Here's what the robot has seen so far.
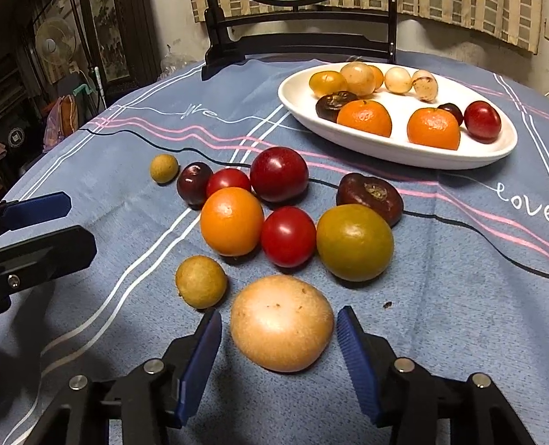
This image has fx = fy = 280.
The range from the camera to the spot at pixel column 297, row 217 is 14 cm.
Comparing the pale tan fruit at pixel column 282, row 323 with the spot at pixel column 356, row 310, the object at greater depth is the spot at pixel column 356, row 310.
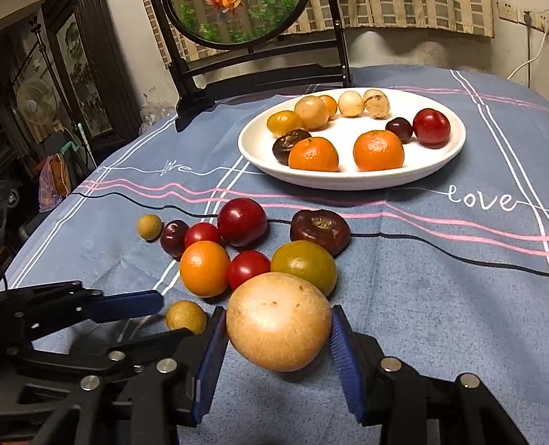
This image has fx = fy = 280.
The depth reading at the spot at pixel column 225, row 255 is 18 cm.
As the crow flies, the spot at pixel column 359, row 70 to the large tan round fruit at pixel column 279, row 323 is 62 cm.
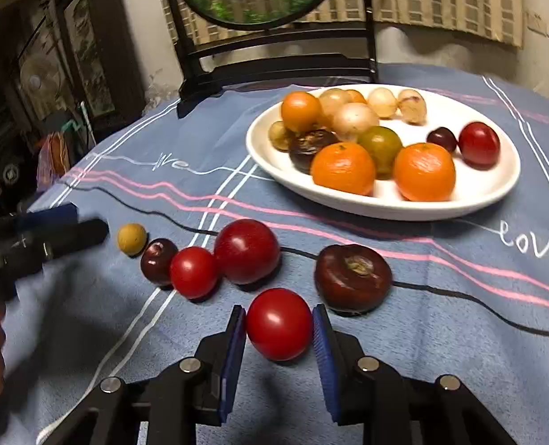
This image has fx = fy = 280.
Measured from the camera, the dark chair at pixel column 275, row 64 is 42 cm away.
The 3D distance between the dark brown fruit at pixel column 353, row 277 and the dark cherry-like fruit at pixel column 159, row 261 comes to 12 cm.
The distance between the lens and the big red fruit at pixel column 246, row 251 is 15 cm.
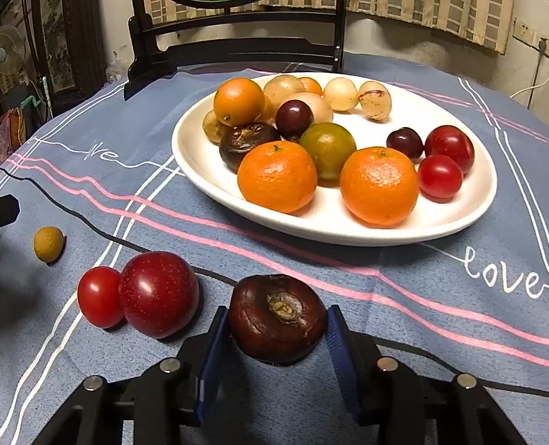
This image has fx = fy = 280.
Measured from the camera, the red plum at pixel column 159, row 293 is 10 cm away.
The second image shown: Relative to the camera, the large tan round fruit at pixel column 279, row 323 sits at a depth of 10 cm.
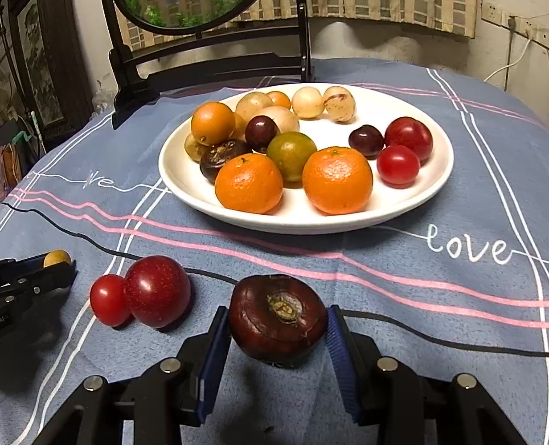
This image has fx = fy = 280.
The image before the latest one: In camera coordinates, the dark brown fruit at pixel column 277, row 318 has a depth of 10 cm.
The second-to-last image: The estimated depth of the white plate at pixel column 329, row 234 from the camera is 12 cm.
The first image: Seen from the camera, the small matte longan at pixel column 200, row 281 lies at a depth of 13 cm.
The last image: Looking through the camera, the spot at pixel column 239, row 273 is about 16 cm away.
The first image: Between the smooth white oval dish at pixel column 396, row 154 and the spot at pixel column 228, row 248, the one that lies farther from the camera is the smooth white oval dish at pixel column 396, row 154.
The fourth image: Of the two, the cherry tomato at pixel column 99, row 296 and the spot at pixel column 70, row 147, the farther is the spot at pixel column 70, row 147.
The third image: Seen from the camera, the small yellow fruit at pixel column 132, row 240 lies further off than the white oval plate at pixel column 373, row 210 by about 5 cm.
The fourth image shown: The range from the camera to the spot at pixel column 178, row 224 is 17 cm.
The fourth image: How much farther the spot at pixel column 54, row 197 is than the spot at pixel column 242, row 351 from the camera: 10 cm.
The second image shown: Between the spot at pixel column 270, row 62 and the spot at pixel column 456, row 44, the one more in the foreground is the spot at pixel column 456, row 44.
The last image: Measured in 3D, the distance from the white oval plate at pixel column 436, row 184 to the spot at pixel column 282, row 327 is 13 cm.
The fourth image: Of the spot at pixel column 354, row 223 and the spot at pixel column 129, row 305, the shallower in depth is the spot at pixel column 129, row 305.
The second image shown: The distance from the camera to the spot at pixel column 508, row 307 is 12 cm.
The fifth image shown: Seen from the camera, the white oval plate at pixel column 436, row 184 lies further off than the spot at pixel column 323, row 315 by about 4 cm.
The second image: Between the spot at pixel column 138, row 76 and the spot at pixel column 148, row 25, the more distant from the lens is the spot at pixel column 138, row 76.
